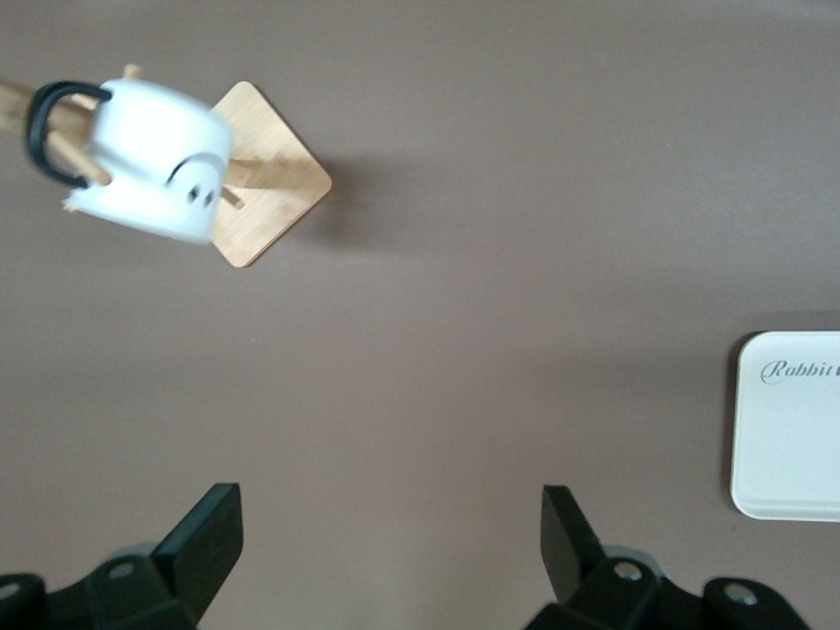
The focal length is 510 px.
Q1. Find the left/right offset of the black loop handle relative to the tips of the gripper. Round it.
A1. Left: 8 inches.

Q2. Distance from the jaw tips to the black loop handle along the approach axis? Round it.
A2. About 6 inches.

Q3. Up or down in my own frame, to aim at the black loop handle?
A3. Up.

